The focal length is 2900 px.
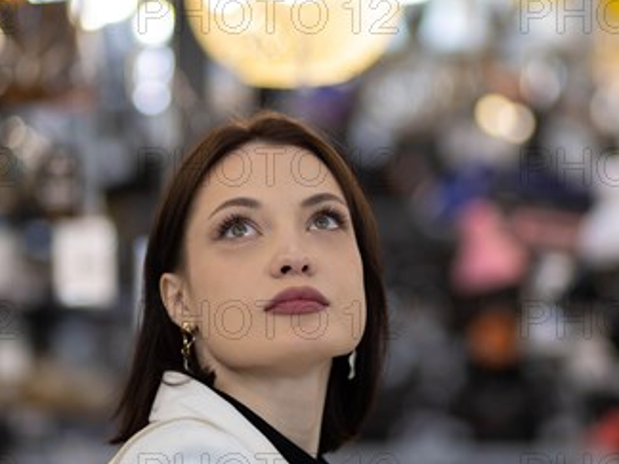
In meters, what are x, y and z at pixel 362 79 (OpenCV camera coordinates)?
(0.22, -0.65, 12.25)

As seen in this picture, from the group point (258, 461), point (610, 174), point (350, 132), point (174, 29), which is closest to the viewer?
point (258, 461)

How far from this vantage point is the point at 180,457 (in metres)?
3.11

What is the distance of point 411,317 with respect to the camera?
42.8ft

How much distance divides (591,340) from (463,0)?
1409 millimetres

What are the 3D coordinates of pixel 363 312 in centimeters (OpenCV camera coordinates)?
(7, 10, 347)

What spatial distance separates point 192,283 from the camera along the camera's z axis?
3.46 metres

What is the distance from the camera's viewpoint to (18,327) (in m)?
14.1

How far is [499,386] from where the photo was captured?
1265 centimetres

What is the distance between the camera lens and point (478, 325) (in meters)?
12.3

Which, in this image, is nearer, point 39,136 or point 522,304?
point 39,136

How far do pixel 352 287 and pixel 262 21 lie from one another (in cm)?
303

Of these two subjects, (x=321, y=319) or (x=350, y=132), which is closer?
(x=321, y=319)

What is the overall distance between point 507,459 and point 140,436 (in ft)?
30.8

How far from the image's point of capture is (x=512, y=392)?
12609mm

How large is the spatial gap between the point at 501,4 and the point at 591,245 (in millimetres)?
1324

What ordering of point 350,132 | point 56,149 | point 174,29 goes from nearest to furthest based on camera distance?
1. point 174,29
2. point 56,149
3. point 350,132

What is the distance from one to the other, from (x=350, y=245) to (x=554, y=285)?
7.55 metres

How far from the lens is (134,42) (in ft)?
31.8

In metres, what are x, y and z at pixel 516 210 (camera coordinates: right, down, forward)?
(0.80, -0.08, 11.14)

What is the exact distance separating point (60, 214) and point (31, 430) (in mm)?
6012

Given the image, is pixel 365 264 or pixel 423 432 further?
pixel 423 432

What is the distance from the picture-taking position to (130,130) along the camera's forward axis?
397 inches
